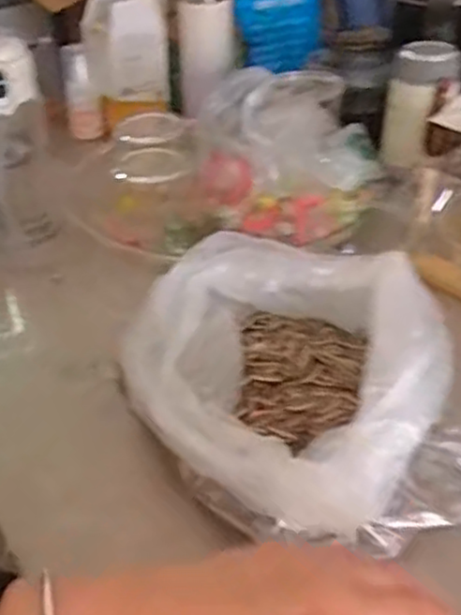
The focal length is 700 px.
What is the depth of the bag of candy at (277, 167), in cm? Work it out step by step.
Edge pixels: (201, 164), (379, 164)
True size ≈ 17.3 cm
Apparent size = 379 − 201 = 178 px
Distance from the camera = focal length × true size / apparent size = 700 × 17.3 / 178 = 68.0 cm
